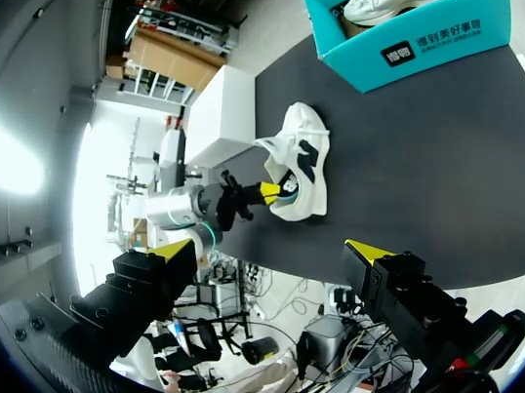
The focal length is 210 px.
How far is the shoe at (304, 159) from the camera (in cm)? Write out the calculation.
Physical span ~ 14.1 cm
Opposite edges: (266, 169), (326, 154)
Span in the image = sqrt((326 - 266)**2 + (169 - 154)**2) = 62 px
Depth = focal length * physical span / span in the image = 210 * 14.1 / 62 = 47.8 cm
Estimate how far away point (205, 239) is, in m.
0.48
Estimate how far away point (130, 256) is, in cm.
6.6
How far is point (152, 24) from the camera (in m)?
2.27
